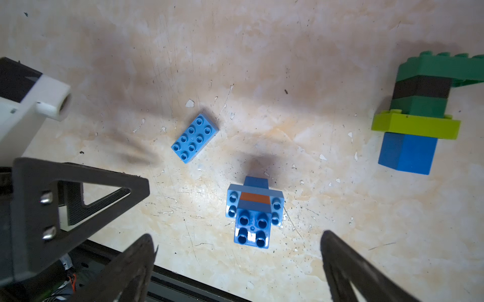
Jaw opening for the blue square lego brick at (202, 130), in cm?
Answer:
3.3 cm wide.
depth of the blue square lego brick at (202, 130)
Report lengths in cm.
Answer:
About 23.1 cm from the camera.
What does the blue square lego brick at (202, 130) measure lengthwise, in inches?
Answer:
About 2.6 in, I think.
